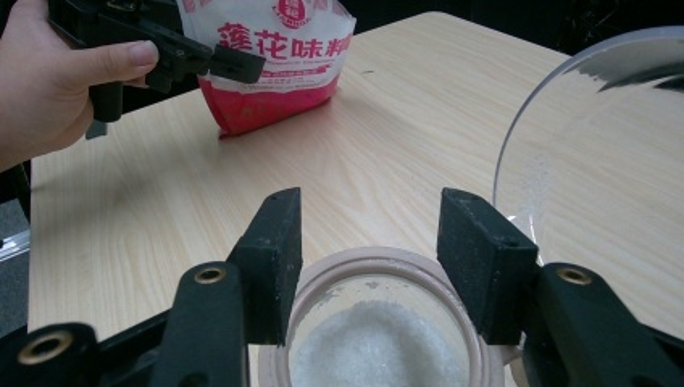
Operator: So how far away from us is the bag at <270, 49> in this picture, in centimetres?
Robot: approx. 28.5 centimetres
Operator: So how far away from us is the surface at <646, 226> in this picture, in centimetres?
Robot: approx. 25.0 centimetres
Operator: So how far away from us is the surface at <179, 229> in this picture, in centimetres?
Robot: approx. 28.1 centimetres
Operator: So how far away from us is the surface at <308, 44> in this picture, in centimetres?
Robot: approx. 30.0 centimetres
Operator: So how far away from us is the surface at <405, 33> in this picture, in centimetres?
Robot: approx. 52.2 centimetres
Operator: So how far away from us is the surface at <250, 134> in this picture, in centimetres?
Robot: approx. 36.7 centimetres
